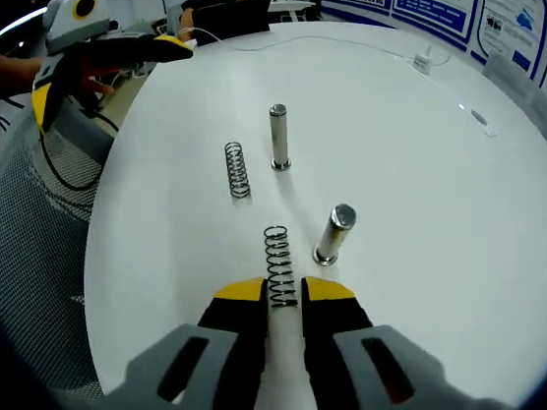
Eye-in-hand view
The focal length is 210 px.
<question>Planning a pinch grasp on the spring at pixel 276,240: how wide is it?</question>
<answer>1.5 centimetres</answer>
